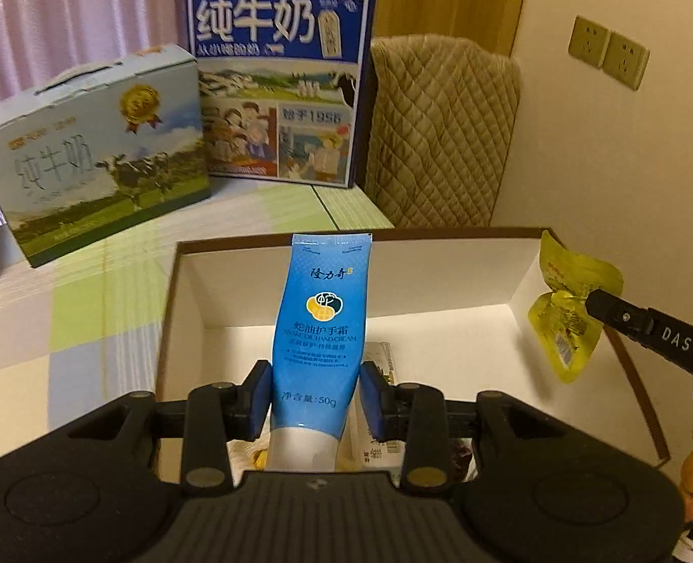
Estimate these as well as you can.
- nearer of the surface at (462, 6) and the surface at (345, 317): The surface at (345, 317).
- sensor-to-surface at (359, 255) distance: 161 mm.
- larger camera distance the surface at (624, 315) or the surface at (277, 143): The surface at (277, 143).
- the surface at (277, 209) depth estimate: 489 mm.
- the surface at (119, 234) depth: 425 mm.
